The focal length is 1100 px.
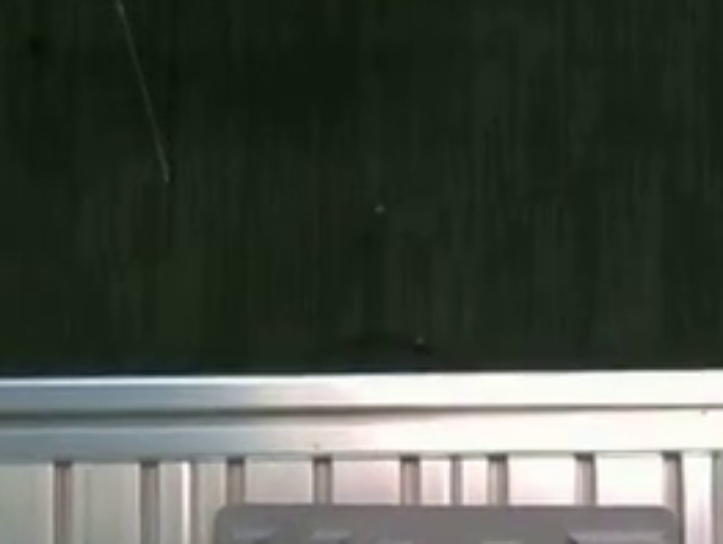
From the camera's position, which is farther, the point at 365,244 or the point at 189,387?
the point at 365,244

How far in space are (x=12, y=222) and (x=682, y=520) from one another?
110.2 cm

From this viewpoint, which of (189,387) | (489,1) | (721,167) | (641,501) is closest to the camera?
(641,501)

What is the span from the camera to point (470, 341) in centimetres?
128.5

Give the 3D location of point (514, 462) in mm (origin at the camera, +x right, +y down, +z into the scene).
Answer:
(69, 85, 482)

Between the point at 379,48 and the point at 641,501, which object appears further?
the point at 379,48

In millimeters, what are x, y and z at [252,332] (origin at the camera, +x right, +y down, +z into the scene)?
(-126, 75, 1330)

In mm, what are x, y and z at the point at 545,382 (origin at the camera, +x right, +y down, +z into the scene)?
(83, 50, 488)

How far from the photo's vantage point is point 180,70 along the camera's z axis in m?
1.41

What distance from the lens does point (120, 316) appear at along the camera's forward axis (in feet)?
4.46

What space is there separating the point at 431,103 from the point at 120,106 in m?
0.38

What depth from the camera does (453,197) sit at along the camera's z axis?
4.344 feet

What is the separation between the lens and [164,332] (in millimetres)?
1347

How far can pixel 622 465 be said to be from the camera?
1.560 feet

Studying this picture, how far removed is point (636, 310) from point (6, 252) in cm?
75.5

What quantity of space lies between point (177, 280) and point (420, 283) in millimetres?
290

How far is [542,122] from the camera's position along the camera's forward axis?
52.15 inches

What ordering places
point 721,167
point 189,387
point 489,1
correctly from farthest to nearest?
point 489,1, point 721,167, point 189,387

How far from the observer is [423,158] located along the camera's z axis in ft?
4.39

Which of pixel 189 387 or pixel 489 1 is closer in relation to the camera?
pixel 189 387

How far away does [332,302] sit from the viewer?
1.32 metres

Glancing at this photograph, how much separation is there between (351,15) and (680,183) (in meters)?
0.44

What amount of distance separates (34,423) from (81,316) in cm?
87.0
